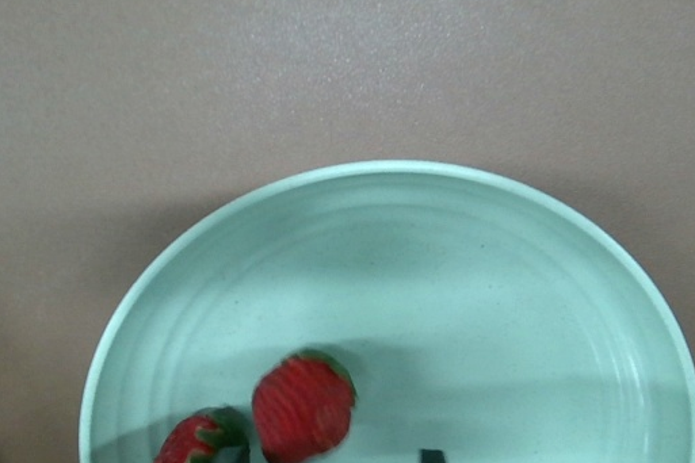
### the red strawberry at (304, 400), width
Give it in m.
Just about 0.033 metres.

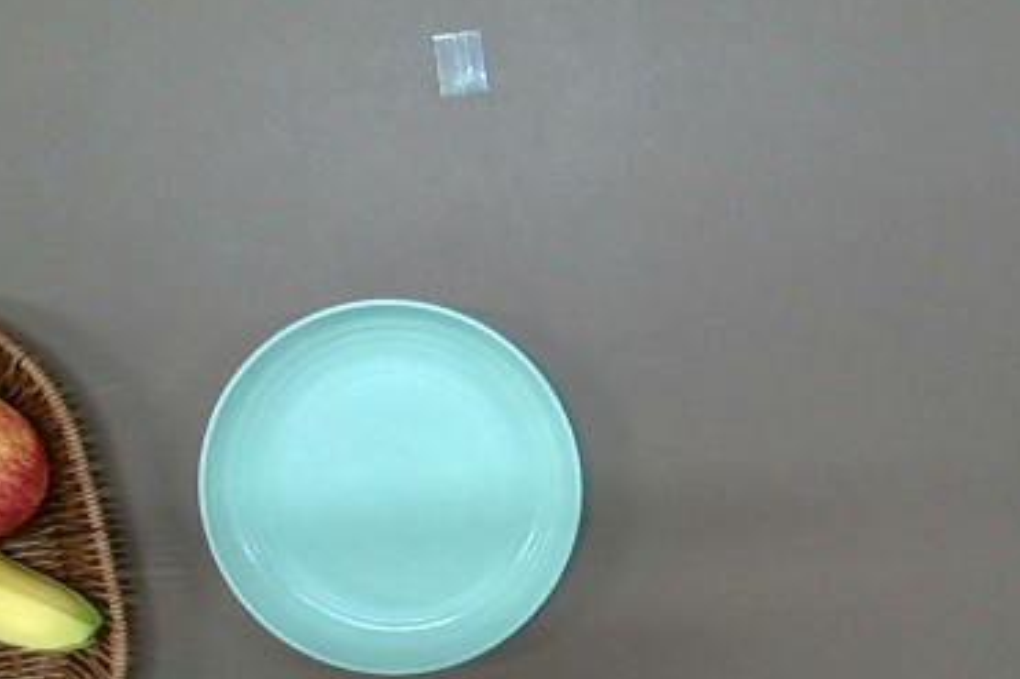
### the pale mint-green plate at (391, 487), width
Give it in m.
Just about 0.196 metres.

